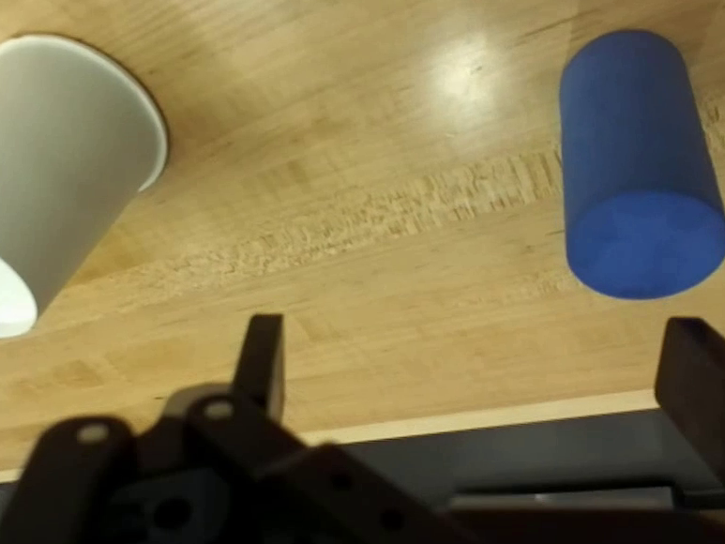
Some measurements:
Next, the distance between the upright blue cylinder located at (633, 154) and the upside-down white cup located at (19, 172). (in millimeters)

Around 181 mm.

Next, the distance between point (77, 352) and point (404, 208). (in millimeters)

Around 238 mm.

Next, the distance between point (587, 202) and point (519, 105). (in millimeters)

Around 79 mm.

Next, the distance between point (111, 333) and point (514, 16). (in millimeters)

Around 278 mm.

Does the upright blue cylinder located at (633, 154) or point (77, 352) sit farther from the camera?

The farther one is point (77, 352).

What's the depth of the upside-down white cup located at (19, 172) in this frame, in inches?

Somewhere near 8 in.

